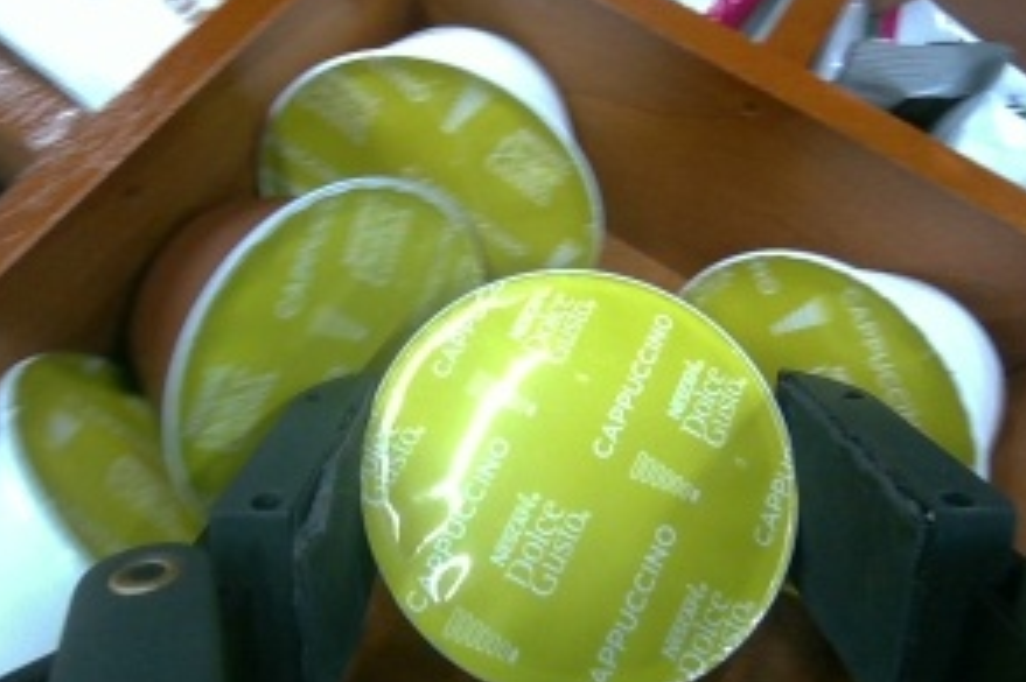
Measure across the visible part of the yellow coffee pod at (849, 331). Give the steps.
Actual size ≈ 4.3 cm
Opposite edges: (713, 270), (1001, 399)
Size in pixels = √((1001 - 713)² + (399 - 270)²) = 316 px
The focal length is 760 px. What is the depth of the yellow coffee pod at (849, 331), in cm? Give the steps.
Depth = focal length · actual size / size in pixels = 760 · 4.3 / 316 = 10.3 cm
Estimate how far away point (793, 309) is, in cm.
10.4
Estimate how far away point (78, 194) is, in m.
0.089
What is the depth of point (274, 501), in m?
0.069
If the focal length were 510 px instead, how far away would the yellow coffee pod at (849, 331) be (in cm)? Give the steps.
Depth = focal length · actual size / size in pixels = 510 · 4.3 / 316 = 6.9 cm
